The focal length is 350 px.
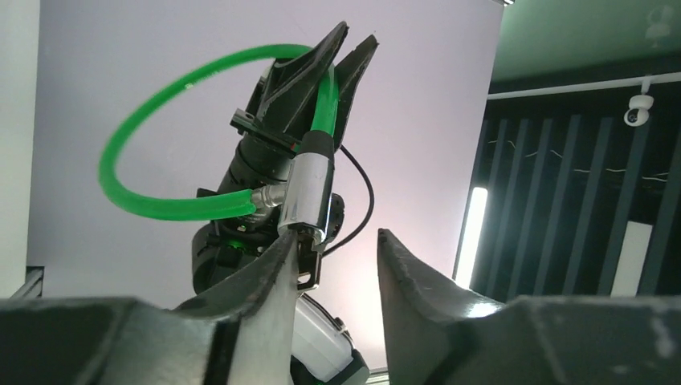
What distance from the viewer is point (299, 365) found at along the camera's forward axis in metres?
0.425

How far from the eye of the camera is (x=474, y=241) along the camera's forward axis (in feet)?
7.389

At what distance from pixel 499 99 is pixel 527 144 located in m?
0.383

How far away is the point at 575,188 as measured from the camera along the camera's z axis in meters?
1.746

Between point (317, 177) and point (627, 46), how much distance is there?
6.372 ft

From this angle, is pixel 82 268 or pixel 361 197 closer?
pixel 82 268

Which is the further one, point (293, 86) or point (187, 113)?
point (187, 113)

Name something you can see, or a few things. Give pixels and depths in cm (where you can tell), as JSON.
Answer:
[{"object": "chrome lock barrel", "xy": [309, 188], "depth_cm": 14.9}, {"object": "key", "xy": [309, 271]}]

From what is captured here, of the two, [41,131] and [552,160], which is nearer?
[41,131]

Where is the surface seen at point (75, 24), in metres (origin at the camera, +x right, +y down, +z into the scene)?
(-0.410, -0.261, 0.526)

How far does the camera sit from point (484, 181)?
2.240 meters

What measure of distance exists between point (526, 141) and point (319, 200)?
7.201ft

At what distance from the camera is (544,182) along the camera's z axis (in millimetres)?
1887

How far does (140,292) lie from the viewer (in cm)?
63.9

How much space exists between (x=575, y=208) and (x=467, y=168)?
116.7 cm

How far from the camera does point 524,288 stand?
191.5 centimetres

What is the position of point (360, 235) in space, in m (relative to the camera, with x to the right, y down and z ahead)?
(0.043, 0.100, 0.832)

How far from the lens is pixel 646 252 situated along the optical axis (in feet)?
4.695
